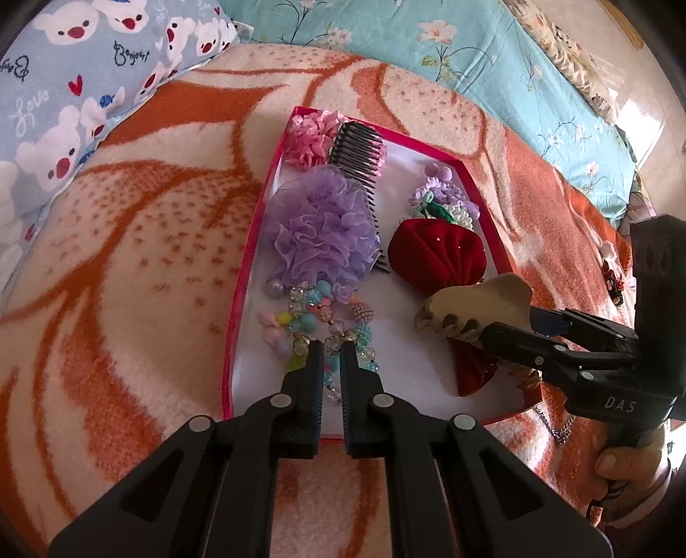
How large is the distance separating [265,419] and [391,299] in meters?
0.125

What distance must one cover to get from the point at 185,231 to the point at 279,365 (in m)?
0.109

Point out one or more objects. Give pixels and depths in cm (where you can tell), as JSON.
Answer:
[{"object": "bead bracelet", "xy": [328, 318]}, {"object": "pink box", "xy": [240, 309], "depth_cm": 12.0}]

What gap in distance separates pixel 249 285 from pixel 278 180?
3.79 inches

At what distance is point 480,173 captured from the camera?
338 mm

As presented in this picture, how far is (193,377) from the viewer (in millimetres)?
115

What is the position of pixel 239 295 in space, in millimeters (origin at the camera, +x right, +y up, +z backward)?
(-42, -7, -119)

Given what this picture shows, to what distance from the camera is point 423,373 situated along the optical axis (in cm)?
15.4

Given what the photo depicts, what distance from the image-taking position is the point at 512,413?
0.137 meters

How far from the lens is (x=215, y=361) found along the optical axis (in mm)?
124

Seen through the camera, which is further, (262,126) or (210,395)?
(262,126)

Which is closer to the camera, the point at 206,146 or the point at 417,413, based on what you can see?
the point at 417,413

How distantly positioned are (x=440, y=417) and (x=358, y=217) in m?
0.133

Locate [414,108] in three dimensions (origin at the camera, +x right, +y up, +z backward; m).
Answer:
(0.135, 0.273, -0.340)

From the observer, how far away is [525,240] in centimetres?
31.9

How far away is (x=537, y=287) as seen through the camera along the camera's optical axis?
10.75 inches

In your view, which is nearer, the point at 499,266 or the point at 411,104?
the point at 499,266

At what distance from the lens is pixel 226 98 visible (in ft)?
0.819
